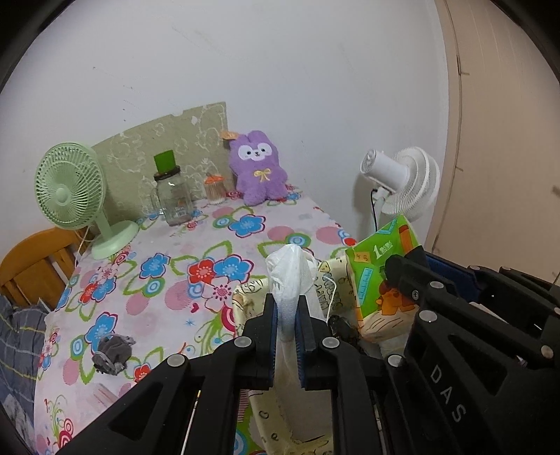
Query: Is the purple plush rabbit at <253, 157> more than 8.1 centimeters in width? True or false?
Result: True
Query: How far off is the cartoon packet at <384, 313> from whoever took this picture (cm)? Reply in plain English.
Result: I'd say 12.2 centimeters.
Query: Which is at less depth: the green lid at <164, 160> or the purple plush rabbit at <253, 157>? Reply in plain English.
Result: The green lid is closest.
